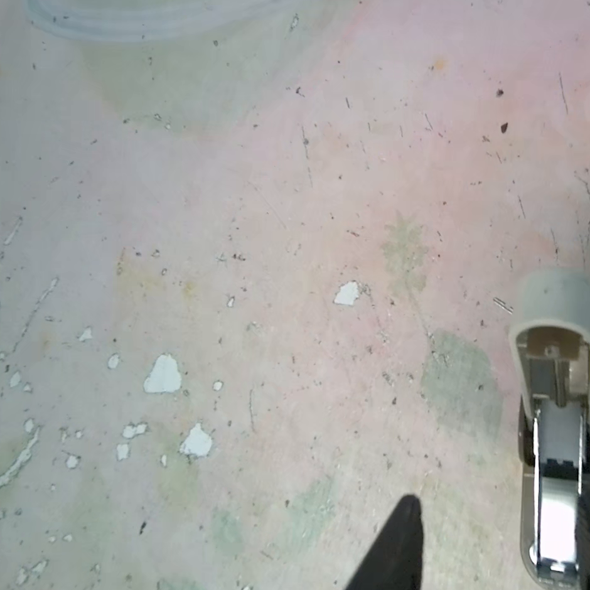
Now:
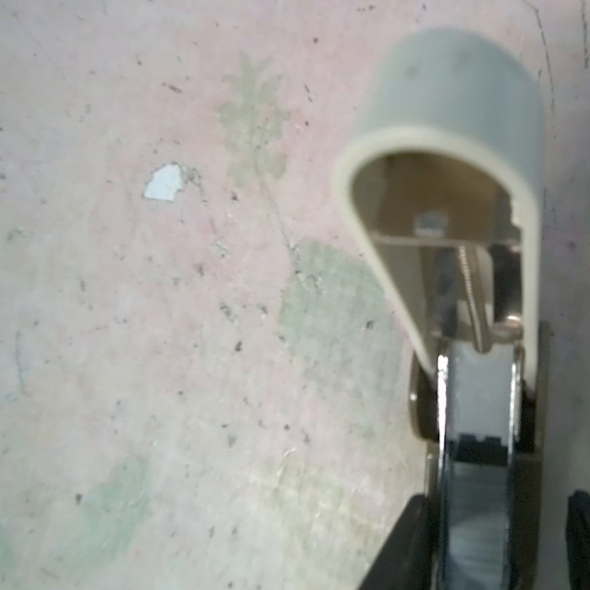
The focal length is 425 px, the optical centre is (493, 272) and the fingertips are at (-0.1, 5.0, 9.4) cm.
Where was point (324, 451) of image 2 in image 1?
[450, 473]
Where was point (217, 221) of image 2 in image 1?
[381, 318]
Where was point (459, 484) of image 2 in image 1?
[547, 493]
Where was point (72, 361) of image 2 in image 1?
[285, 410]
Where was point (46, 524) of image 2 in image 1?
[265, 520]
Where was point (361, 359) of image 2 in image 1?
[475, 411]
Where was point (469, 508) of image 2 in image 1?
[554, 508]
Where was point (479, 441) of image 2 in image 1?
[559, 464]
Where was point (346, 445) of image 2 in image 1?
[466, 469]
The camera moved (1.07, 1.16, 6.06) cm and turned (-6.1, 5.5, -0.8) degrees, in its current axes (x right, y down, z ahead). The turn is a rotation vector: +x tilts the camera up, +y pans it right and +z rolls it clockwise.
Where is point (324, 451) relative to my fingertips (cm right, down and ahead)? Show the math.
Match in image 1: (450, 473)
Lens distortion: small
With the camera's turn undone = (450, 473) rotated by (6.1, -5.5, 0.8) degrees = (409, 422)
Disparity in x = 409 - 324 = 85 px
Pixels from centre = 409 - 493 = -84 px
Depth = (focal length * move right - pixels from centre * move ahead) / disparity = (425 * 1.07 - (-84) * 6.06) / 85 = (454.75 - (-509.04)) / 85 = 963.79 / 85 = 11.3 cm
Right of the camera: about -4.5 cm
Down from the camera: about 4.4 cm
From the fingertips = (right, down, depth) - fingertips = (-4.5, 4.4, 11.3) - (-0.1, 5.0, 9.4) = (-4.4, -0.6, 1.9) cm
Between the fingers? no
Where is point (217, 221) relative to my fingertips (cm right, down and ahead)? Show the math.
Match in image 1: (381, 318)
Lens distortion: small
With the camera's turn undone = (381, 318) rotated by (6.1, -5.5, 0.8) degrees = (337, 271)
Disparity in x = 337 - 217 = 120 px
Pixels from centre = 337 - 493 = -156 px
Depth = (focal length * move right - pixels from centre * move ahead) / disparity = (425 * 1.07 - (-156) * 6.06) / 120 = (454.75 - (-945.36)) / 120 = 1400.11 / 120 = 11.7 cm
Right of the camera = (x - centre x) * depth / focal length = (217 - 493) * 11.7 / 425 = -7.6 cm
Down from the camera = (y - centre y) * depth / focal length = (221 - 272) * 11.7 / 425 = -1.4 cm
From the fingertips = (right, down, depth) - fingertips = (-7.6, -1.4, 11.7) - (-0.1, 5.0, 9.4) = (-7.5, -6.4, 2.3) cm
Between the fingers? no
